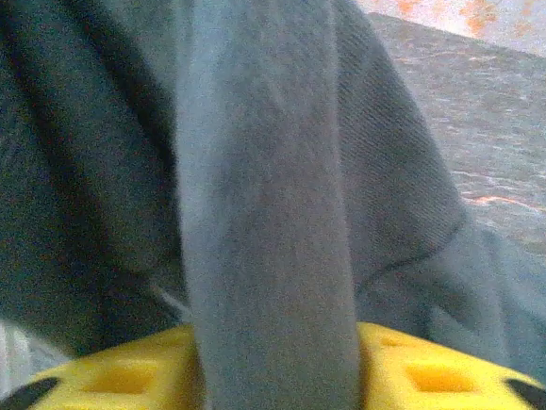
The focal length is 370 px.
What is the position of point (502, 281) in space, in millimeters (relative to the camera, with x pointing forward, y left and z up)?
(236, -150, -50)

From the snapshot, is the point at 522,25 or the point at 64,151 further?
the point at 522,25

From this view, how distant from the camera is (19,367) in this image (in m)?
0.326

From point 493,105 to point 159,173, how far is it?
0.477 metres

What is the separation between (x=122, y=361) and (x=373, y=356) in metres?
0.049

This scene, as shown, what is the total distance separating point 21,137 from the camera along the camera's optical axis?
0.227 feet

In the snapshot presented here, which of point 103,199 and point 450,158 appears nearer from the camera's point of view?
point 103,199

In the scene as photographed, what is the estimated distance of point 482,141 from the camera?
1.322ft

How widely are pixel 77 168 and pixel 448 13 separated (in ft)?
2.202

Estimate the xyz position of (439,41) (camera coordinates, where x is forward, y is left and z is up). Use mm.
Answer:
(579, -268, 262)

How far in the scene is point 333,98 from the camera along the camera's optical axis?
60 mm

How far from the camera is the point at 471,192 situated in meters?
0.357

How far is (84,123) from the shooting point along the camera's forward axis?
0.255 feet

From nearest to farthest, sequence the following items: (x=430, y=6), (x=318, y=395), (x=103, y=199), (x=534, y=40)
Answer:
(x=318, y=395) → (x=103, y=199) → (x=534, y=40) → (x=430, y=6)

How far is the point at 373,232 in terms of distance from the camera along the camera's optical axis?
0.344ft

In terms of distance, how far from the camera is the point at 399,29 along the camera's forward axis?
25.09 inches

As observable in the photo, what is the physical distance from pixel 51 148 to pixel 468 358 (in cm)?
9.4

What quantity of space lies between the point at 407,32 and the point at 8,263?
693 millimetres

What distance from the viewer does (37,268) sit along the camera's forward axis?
0.074 meters

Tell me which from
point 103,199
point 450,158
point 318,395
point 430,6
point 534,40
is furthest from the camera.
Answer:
point 430,6

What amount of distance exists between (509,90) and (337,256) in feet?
1.695

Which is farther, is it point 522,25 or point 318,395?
point 522,25

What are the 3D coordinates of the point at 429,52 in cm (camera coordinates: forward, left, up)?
(56.2, -24.4, 23.8)
